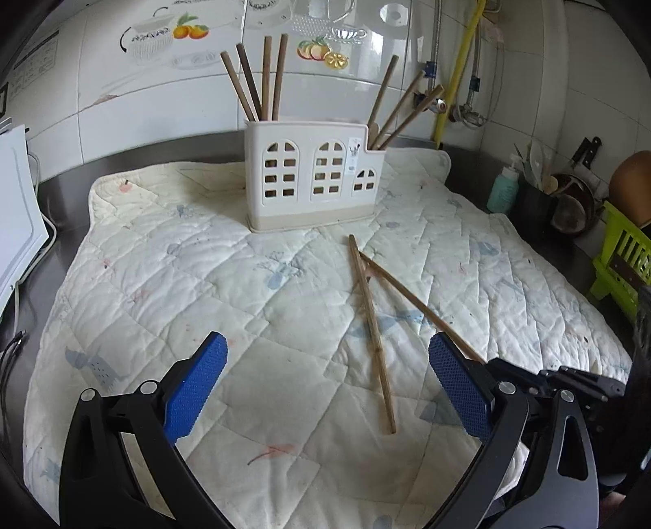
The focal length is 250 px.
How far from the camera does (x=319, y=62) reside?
35.1 centimetres

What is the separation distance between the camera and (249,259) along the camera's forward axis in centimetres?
27.0

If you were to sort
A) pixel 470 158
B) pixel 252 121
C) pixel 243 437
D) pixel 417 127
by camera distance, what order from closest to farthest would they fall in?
1. pixel 243 437
2. pixel 252 121
3. pixel 417 127
4. pixel 470 158

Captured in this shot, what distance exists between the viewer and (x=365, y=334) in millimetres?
204

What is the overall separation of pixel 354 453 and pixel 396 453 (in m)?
0.028

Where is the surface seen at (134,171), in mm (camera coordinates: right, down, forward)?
(-333, -157, 313)

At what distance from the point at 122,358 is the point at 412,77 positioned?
660 mm

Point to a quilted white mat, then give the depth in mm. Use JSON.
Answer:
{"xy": [171, 260], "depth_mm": 253}

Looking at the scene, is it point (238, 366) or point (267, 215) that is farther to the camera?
point (267, 215)

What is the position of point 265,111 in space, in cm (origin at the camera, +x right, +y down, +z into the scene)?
(-6.7, -16.2, 22.7)

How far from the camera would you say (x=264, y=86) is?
0.655 feet

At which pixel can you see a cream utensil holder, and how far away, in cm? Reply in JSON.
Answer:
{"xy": [313, 174], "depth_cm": 29.7}

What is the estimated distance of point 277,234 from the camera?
12.41 inches

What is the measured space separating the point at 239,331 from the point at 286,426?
8.8 cm

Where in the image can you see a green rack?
[623,260]

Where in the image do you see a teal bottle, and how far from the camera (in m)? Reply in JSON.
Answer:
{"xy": [503, 191], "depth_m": 0.476}

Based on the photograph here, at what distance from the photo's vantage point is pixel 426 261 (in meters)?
0.299

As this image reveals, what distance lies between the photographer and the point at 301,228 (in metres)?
0.332

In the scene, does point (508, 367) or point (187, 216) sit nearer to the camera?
point (508, 367)

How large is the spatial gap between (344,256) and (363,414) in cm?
18.0

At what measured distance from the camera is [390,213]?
1.310 feet

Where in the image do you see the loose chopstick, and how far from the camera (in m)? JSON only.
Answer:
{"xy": [372, 330], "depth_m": 0.204}
